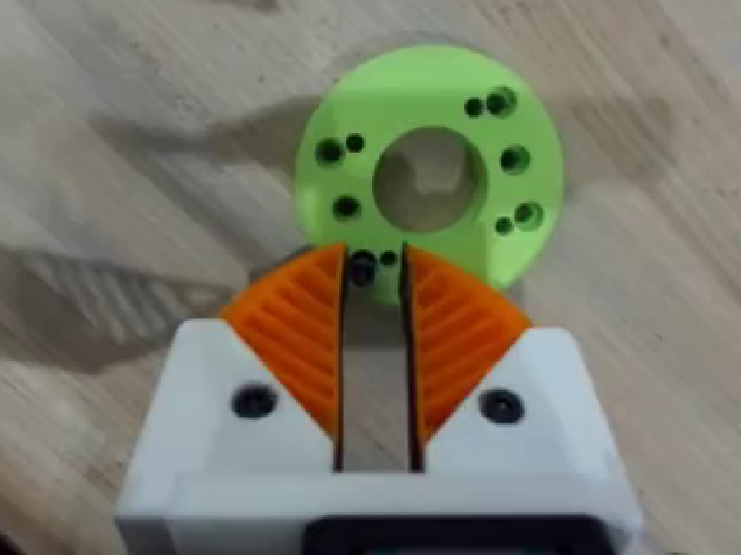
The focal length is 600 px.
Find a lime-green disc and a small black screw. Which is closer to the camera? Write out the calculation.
Lime-green disc: pixel (422, 86), depth ≈ 19.1 cm
Small black screw: pixel (499, 401), depth ≈ 14.2 cm
Depths: 14.2 < 19.1
Answer: small black screw
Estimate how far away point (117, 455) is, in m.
0.234
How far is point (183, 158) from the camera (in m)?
0.212
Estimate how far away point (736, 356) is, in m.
0.235
